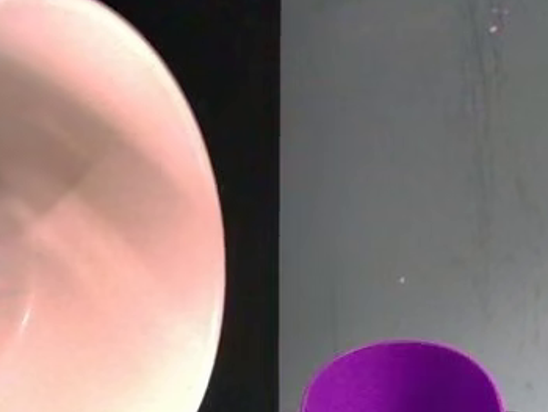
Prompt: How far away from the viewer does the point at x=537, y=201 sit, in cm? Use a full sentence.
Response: Looking through the camera, the point at x=537, y=201 is about 69.4 cm away.

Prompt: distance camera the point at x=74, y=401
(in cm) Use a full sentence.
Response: The z-distance from the camera to the point at x=74, y=401 is 19.9 cm.

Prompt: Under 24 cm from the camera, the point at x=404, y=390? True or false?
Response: true

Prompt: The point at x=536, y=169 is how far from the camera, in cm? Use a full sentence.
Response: The distance between the lens and the point at x=536, y=169 is 70.4 cm.

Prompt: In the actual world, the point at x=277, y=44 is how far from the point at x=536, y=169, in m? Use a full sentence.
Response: Going straight from the point at x=277, y=44 to the point at x=536, y=169 covers 0.369 m.

